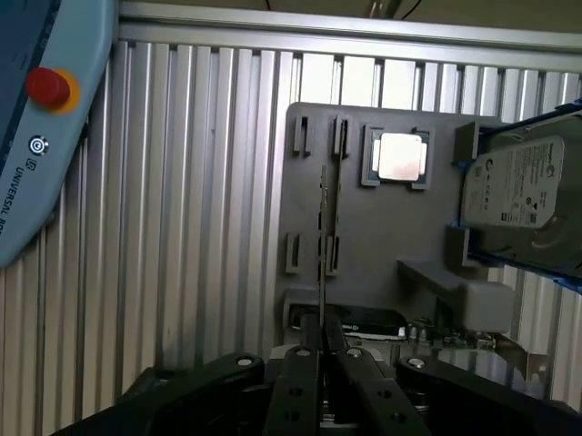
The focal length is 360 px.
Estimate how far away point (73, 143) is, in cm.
30.7
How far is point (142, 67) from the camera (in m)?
0.344
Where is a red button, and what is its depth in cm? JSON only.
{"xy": [47, 86], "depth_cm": 28.2}
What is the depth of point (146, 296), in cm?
35.3
